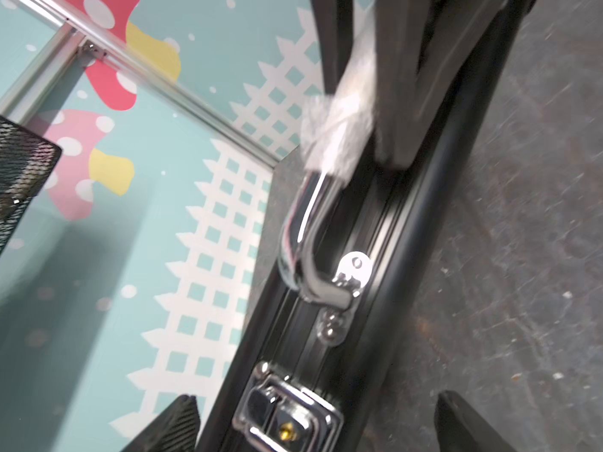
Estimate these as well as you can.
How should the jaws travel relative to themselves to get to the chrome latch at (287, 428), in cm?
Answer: left: 1.1, down: 1.9, forward: 0.7
